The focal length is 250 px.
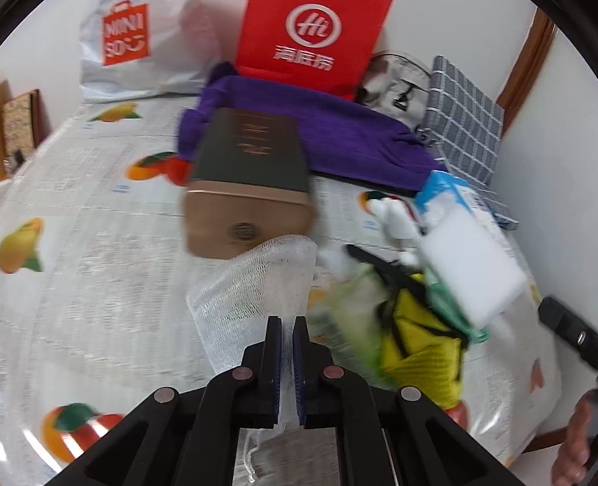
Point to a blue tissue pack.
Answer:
(447, 189)

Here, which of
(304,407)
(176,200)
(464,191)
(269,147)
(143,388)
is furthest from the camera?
(464,191)

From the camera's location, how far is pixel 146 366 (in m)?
0.11

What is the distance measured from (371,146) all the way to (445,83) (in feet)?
0.71

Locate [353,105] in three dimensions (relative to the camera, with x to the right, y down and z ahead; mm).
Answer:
(101, -251, 397)

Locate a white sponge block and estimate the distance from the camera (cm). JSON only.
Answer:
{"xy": [474, 269], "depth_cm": 13.6}

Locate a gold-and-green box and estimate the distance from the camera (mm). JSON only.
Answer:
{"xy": [248, 185], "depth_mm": 137}

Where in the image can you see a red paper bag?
(309, 31)

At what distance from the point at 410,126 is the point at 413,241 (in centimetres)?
35.0

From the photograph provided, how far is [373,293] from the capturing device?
16.4cm

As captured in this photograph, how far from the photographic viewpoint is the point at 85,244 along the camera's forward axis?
0.14m

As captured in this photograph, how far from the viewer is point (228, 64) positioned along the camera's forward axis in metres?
0.34

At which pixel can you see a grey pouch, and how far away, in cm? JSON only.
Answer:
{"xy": [399, 80], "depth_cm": 38.8}

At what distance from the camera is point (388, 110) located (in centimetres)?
41.9

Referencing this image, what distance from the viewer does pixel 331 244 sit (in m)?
0.21

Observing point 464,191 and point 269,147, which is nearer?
point 269,147

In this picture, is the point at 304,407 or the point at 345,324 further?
the point at 345,324

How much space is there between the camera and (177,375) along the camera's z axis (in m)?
0.12

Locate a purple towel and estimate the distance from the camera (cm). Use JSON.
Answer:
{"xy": [350, 129], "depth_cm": 37.9}

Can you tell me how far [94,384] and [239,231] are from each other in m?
0.14

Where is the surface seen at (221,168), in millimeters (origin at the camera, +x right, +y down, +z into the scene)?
(-46, -45, 141)

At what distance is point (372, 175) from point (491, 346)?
24.2 cm

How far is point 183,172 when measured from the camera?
8.52 inches
